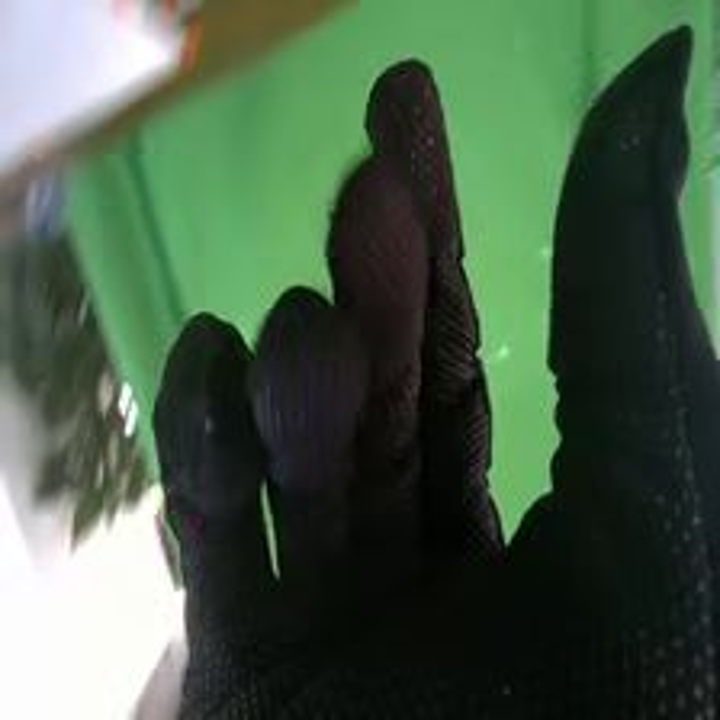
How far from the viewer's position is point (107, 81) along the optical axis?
0.913ft

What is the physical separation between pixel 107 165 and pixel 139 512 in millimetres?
2410

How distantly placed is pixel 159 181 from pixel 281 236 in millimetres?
401

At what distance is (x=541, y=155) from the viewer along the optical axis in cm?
107.9

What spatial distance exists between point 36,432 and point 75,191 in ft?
6.328

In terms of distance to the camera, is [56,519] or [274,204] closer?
[274,204]

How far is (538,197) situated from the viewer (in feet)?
3.605

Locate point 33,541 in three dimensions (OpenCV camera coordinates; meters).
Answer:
(-2.218, 0.696, 2.424)

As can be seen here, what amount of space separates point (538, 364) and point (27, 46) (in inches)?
49.27

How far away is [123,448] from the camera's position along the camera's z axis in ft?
9.132

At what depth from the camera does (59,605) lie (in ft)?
8.315

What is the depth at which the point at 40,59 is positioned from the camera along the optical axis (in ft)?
0.757

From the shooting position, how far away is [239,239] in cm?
116.0

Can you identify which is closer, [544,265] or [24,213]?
[544,265]

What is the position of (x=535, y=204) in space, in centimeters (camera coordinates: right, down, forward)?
(52.3, -26.3, 110.2)

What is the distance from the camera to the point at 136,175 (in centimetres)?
116.1

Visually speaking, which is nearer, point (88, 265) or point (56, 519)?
point (88, 265)

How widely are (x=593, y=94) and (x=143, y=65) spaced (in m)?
1.195

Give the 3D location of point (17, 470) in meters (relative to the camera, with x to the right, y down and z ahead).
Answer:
(-2.272, 0.419, 2.369)

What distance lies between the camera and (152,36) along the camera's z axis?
0.262 metres

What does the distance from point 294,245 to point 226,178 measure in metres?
0.238
